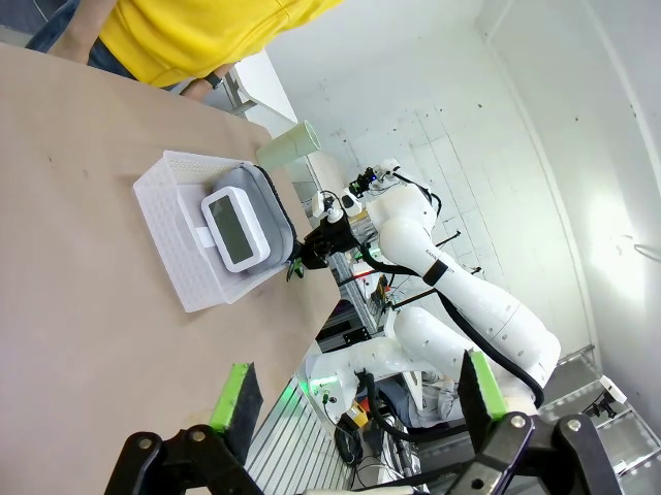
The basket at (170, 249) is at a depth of 46.1 centimetres.
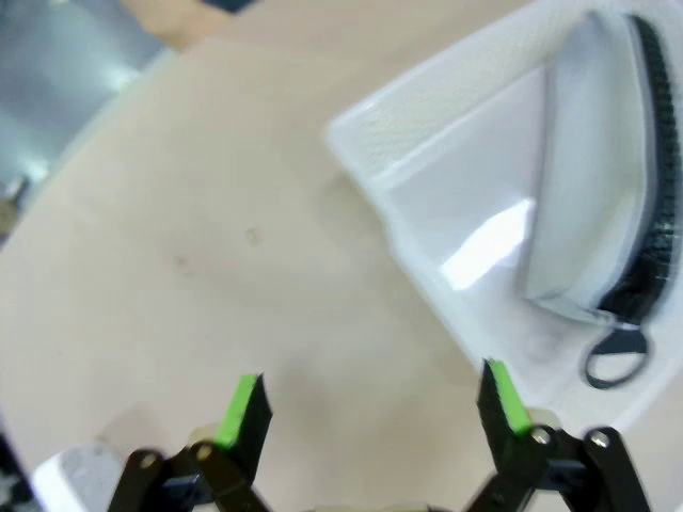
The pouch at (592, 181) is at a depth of 20.8 centimetres.
